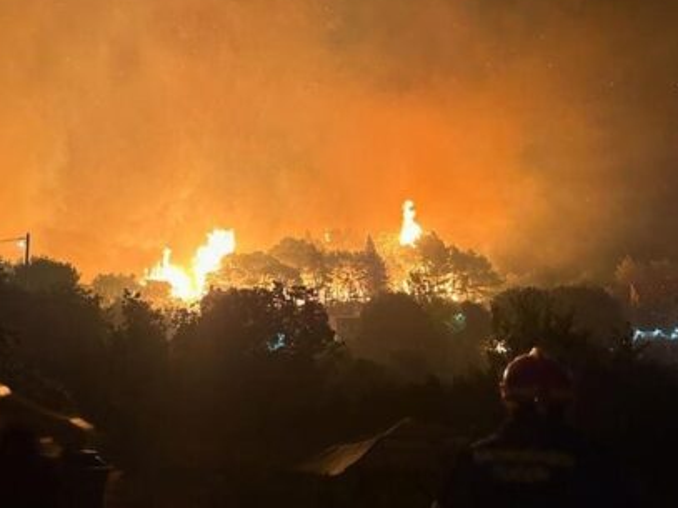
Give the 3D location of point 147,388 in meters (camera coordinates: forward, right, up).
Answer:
(40.31, -9.59, -6.76)

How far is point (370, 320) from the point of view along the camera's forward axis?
234 feet

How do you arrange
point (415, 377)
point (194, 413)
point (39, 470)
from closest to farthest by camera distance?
point (39, 470)
point (194, 413)
point (415, 377)

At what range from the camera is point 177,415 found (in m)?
38.9

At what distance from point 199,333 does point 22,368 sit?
58.4 feet

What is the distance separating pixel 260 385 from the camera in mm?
40362

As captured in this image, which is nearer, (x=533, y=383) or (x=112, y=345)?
(x=533, y=383)

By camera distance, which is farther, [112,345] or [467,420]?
[112,345]

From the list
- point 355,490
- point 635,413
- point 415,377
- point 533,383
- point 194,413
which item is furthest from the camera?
point 415,377

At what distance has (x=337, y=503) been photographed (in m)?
24.0

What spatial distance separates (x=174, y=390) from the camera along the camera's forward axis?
40430 millimetres

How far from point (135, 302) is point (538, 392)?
43.3 meters

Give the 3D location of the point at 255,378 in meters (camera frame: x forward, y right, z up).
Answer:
(40.88, -4.20, -6.29)

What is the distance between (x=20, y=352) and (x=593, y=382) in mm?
27987

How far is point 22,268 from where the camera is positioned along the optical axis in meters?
76.3

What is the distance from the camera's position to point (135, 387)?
40175mm

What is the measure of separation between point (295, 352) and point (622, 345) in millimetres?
17013

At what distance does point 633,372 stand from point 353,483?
1445 cm

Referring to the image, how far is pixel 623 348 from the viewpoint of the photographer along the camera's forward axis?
3442 cm

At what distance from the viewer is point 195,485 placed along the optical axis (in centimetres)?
3287

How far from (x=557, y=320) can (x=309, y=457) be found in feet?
39.6

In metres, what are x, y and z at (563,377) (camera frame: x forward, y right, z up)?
(3.46, 0.93, -0.51)

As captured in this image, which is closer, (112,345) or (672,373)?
(672,373)
